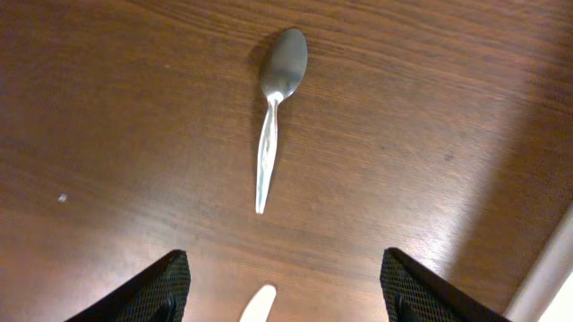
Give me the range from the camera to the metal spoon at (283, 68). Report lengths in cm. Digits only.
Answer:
17.8
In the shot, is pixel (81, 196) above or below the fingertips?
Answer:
above
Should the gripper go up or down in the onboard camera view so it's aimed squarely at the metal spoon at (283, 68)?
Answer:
up
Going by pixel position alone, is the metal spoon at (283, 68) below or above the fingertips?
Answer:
above
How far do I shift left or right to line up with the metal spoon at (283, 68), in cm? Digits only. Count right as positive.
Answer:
-0.2
